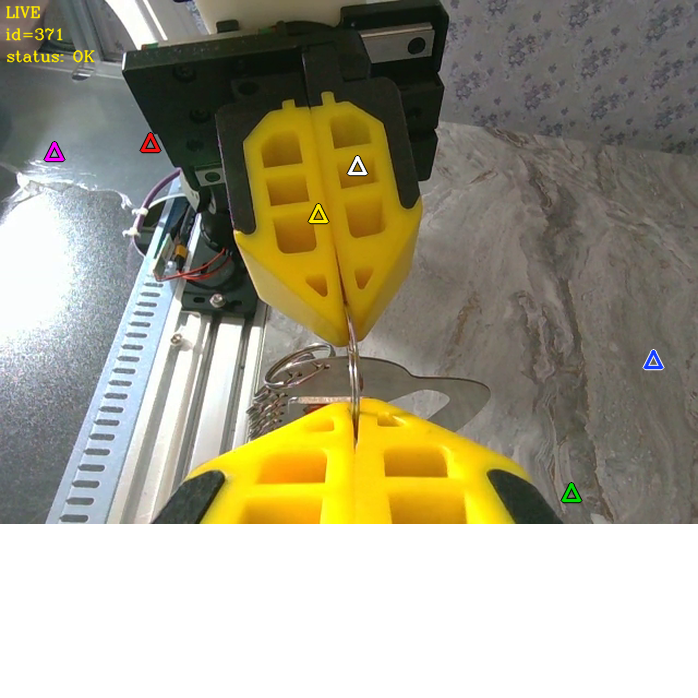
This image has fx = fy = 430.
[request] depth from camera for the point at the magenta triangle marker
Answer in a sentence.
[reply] Measured from the camera, the point at the magenta triangle marker is 491 mm away.
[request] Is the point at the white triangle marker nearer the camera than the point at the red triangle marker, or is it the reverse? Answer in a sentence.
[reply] Comparing how far the point at the white triangle marker and the point at the red triangle marker are from the camera, the nearer is the point at the white triangle marker.
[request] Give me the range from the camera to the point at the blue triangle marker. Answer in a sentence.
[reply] The distance between the lens and the point at the blue triangle marker is 444 mm.
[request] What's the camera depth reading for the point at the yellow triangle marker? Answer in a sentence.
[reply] As far as I can tell, the point at the yellow triangle marker is 110 mm from the camera.
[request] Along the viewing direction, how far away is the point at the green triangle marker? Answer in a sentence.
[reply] The camera is separated from the point at the green triangle marker by 354 mm.
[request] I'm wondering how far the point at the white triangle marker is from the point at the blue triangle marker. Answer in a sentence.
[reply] The point at the white triangle marker lies at a distance from the point at the blue triangle marker of about 476 mm.
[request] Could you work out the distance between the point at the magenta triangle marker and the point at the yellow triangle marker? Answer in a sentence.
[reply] From the point at the magenta triangle marker to the point at the yellow triangle marker it is 522 mm.
